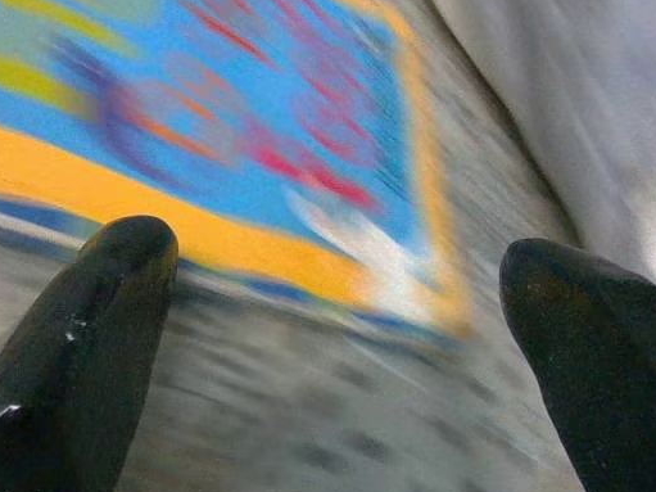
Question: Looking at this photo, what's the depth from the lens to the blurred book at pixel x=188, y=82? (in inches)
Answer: It's 5.6 inches away.

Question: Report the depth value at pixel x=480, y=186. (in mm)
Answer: Roughly 205 millimetres from the viewpoint.

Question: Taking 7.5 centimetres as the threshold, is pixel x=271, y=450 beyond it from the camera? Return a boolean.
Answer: true

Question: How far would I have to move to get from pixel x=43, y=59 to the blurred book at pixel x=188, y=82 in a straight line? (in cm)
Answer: roughly 3.6 centimetres

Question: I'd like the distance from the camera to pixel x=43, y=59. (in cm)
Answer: I'd say 12.0 centimetres.

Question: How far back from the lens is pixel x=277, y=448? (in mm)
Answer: The camera is 111 millimetres from pixel x=277, y=448.

